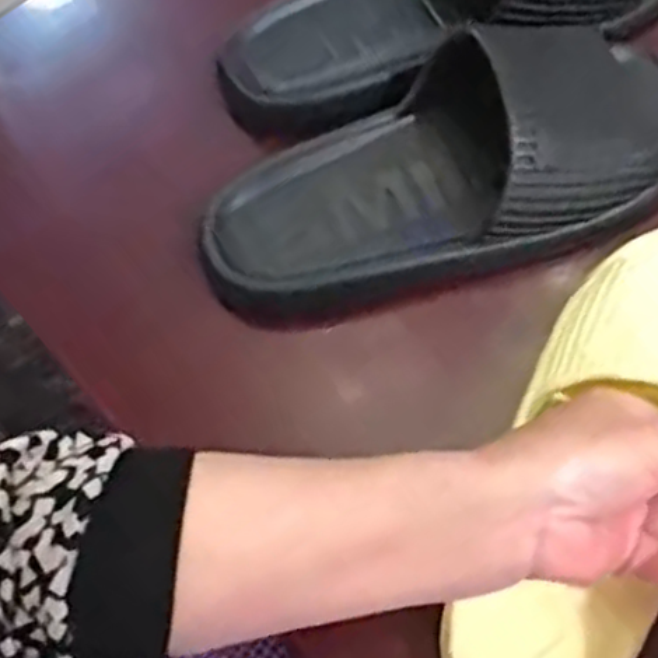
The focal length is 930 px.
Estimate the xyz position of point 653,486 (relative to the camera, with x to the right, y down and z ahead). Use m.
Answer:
(0.128, 0.062, 0.355)

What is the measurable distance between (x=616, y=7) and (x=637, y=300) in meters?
0.184

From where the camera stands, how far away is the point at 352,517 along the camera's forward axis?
34.5 centimetres

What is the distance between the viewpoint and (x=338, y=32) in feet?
1.734

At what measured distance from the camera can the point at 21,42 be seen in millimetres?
598

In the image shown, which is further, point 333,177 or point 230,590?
point 333,177

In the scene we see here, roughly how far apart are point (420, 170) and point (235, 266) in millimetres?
109

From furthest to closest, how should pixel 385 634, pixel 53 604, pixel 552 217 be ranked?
pixel 385 634 → pixel 552 217 → pixel 53 604

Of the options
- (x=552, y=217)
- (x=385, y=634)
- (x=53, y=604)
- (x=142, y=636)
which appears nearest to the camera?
(x=53, y=604)

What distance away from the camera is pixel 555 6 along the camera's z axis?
50.9 cm

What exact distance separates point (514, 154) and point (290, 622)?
244 millimetres

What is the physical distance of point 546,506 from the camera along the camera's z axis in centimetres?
33.8

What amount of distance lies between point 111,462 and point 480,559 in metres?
0.142

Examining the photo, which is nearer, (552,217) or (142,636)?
(142,636)

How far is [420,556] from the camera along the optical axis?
1.129ft

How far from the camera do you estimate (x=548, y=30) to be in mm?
511

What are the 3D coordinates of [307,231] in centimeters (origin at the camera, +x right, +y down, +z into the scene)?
(-1.0, -5.0, 48.7)

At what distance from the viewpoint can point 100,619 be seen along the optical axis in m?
0.369

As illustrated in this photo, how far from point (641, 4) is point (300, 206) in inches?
9.52

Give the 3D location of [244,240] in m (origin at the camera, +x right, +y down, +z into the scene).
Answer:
(-0.043, -0.046, 0.491)

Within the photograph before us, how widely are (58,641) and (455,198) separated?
27.8cm

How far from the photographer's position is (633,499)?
0.353 m

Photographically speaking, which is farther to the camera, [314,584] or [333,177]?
[333,177]
